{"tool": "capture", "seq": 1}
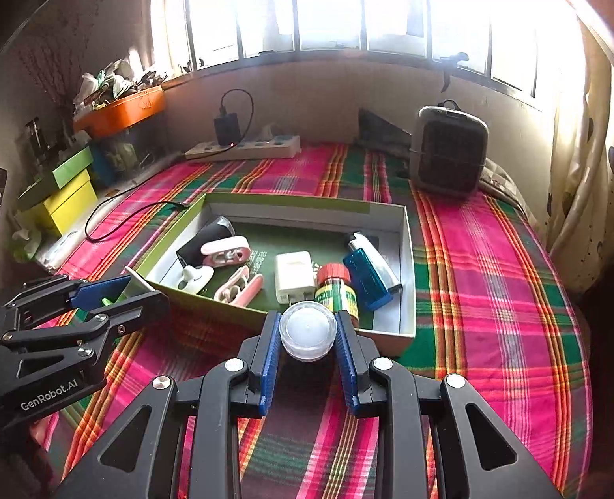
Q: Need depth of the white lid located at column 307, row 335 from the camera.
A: Approx. 105 mm
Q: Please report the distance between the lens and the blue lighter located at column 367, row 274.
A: Approx. 194 mm
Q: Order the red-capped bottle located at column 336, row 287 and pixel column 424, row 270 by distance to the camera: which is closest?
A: The red-capped bottle located at column 336, row 287
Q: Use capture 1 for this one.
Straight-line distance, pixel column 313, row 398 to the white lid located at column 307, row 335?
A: Approx. 73 mm
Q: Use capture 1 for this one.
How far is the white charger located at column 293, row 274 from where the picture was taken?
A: Approx. 196 mm
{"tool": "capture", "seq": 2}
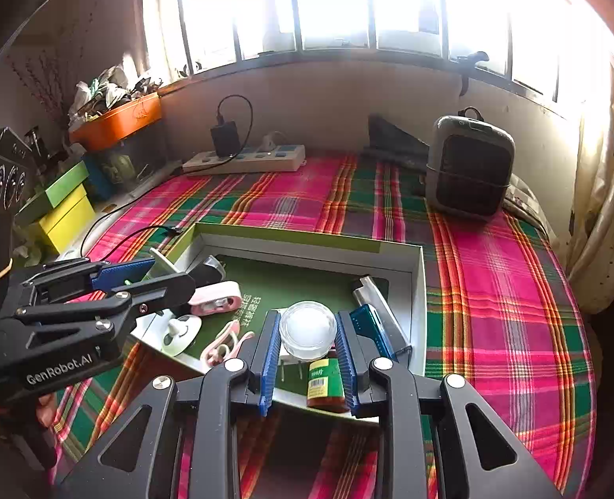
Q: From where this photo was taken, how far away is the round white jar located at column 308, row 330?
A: Approx. 106 mm
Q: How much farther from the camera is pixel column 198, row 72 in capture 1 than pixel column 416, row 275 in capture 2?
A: 256 mm
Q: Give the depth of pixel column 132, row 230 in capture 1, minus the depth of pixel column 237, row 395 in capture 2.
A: 238 mm
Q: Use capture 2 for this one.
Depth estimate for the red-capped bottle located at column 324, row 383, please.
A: Approx. 127 mm
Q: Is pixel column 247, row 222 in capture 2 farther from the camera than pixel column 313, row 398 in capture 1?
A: Yes
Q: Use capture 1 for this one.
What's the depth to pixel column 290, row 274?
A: Approx. 197 mm
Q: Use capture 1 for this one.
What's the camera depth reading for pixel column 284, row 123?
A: Approx. 502 mm
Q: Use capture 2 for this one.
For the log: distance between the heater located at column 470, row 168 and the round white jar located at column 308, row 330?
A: Approx. 272 mm
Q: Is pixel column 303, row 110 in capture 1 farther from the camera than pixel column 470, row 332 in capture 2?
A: Yes
